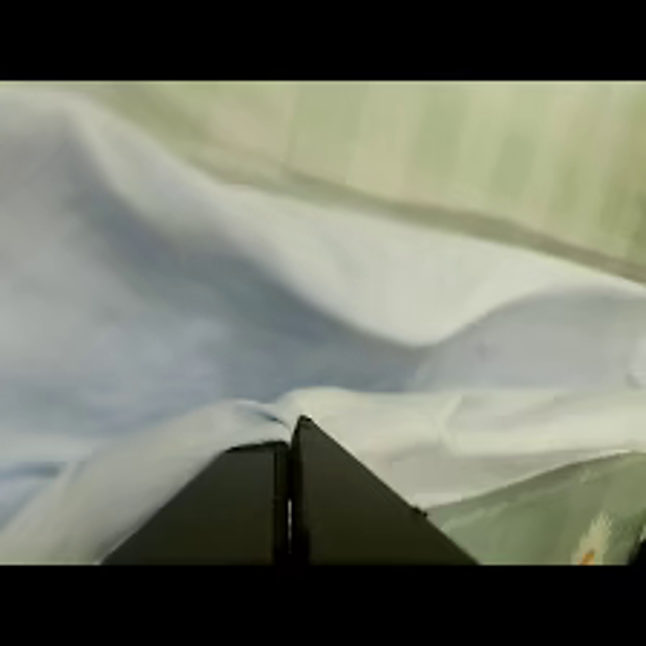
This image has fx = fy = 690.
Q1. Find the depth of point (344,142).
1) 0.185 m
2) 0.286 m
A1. 2)

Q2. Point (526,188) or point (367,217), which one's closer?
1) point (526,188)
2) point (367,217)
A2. 2)

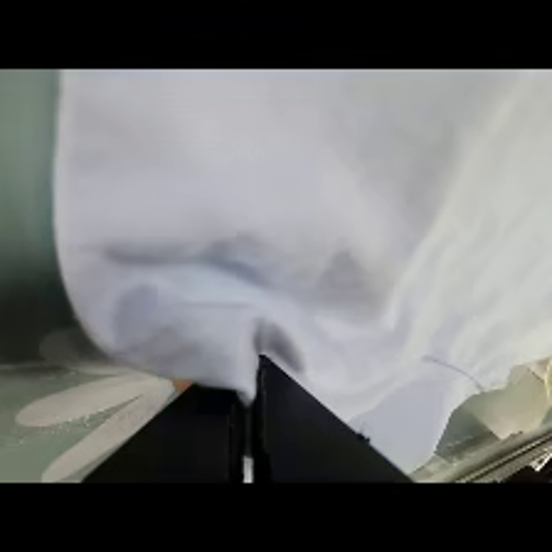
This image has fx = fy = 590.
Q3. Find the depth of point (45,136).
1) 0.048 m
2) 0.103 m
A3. 2)

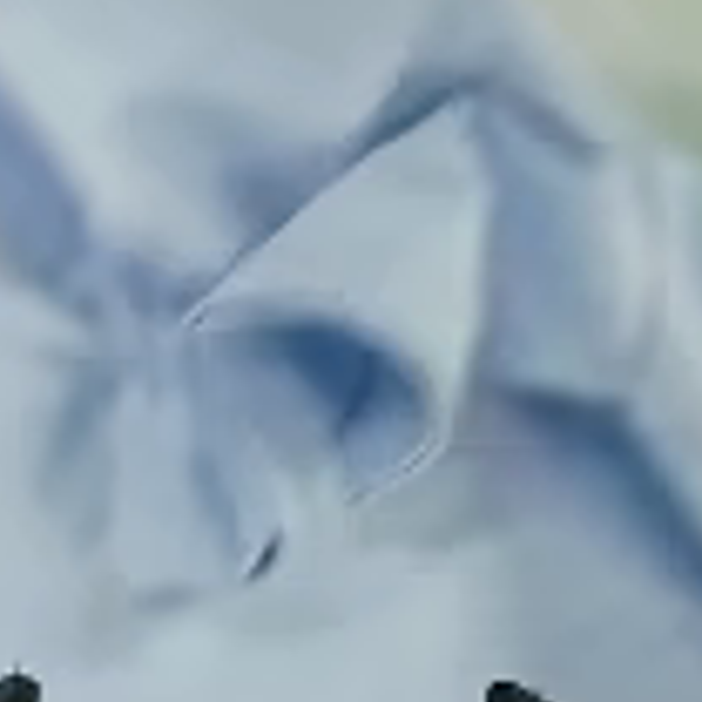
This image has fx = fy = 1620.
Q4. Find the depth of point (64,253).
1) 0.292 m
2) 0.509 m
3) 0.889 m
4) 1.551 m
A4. 1)

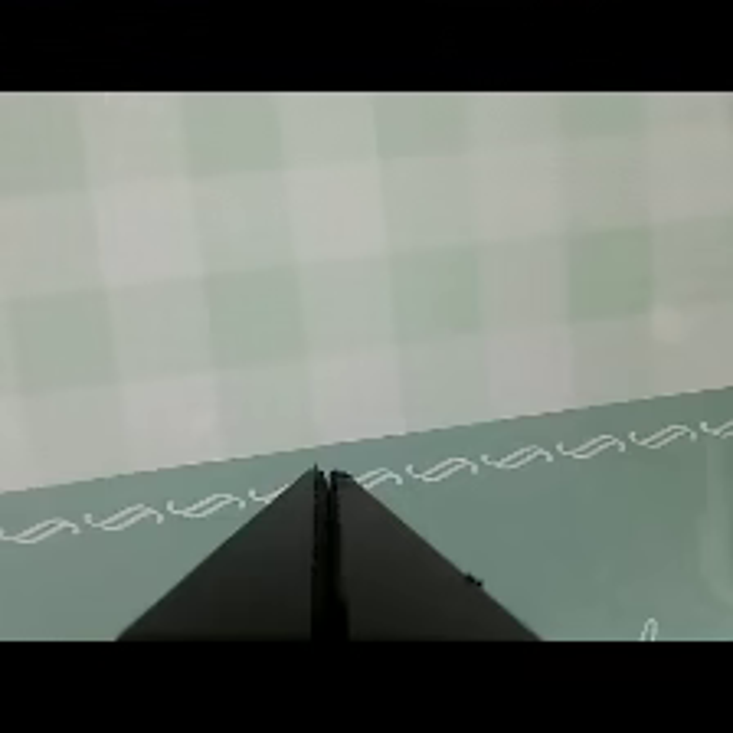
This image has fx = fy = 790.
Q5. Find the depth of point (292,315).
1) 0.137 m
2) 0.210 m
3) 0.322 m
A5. 3)

